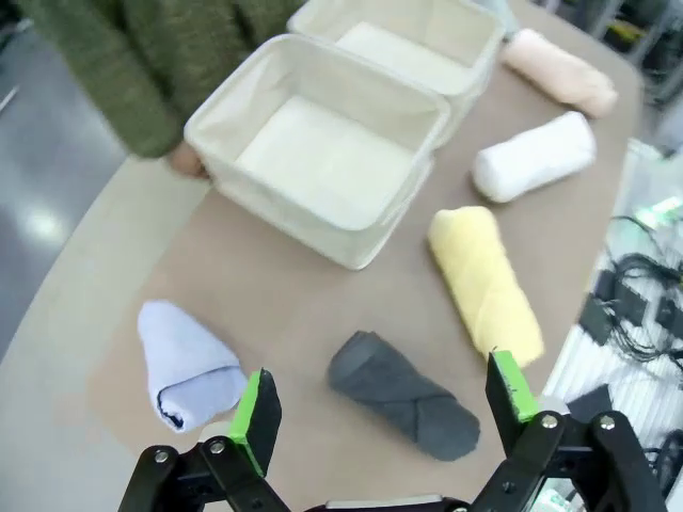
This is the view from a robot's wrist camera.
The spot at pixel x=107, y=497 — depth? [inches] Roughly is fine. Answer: 47
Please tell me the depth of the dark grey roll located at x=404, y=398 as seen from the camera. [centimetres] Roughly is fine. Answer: 42
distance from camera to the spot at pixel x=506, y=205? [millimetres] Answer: 564
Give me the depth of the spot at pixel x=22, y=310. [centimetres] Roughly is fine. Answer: 146
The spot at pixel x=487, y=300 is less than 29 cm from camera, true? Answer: no
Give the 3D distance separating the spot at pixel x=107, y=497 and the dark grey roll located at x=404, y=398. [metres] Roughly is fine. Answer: 1.54
